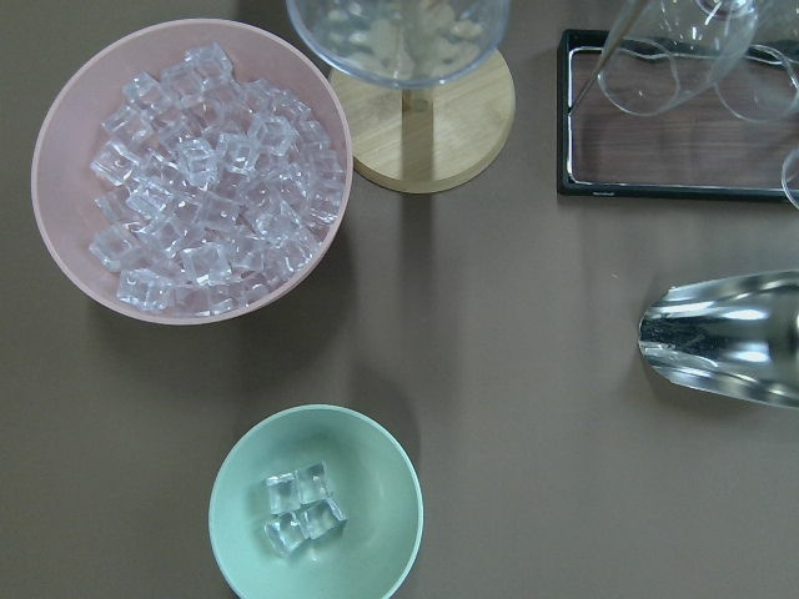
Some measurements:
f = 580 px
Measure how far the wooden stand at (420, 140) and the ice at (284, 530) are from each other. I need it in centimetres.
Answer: The ice at (284, 530) lies at a distance from the wooden stand at (420, 140) of about 30.7cm.
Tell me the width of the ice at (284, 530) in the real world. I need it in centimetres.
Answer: The true width of the ice at (284, 530) is 2.2cm.
